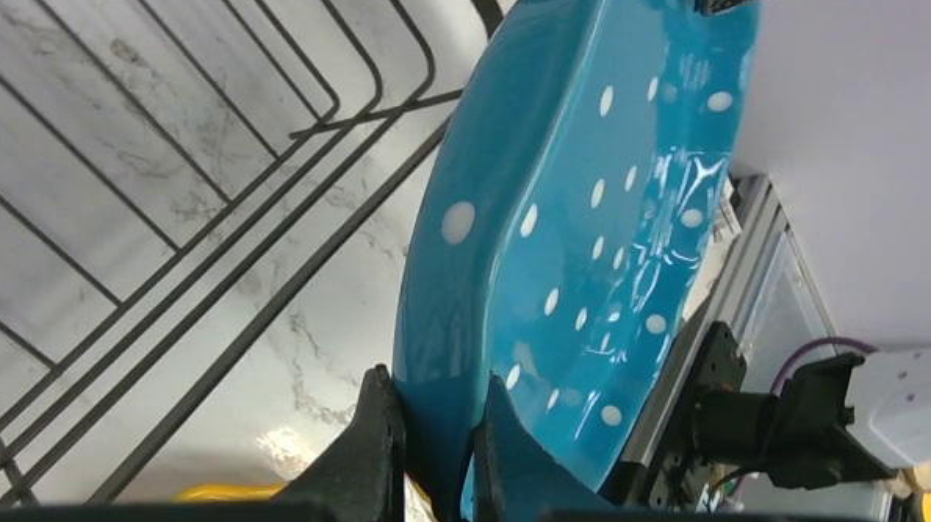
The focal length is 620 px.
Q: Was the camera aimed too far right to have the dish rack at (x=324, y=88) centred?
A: yes
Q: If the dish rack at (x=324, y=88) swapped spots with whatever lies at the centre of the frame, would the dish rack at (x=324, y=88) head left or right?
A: right
